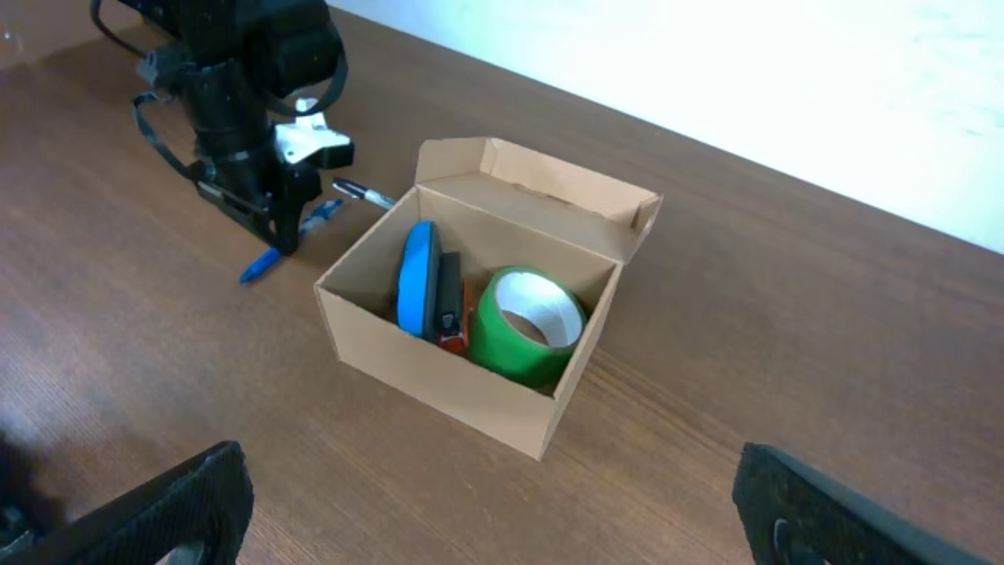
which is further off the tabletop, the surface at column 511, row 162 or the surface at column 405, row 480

The surface at column 511, row 162

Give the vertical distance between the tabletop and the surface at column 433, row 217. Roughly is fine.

7 cm

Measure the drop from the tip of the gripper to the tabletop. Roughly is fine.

29 cm

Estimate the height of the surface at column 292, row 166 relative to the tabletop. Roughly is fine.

10 cm

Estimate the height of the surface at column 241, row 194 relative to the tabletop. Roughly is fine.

10 cm

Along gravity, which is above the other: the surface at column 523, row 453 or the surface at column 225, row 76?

The surface at column 225, row 76

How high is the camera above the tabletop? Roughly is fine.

39 cm

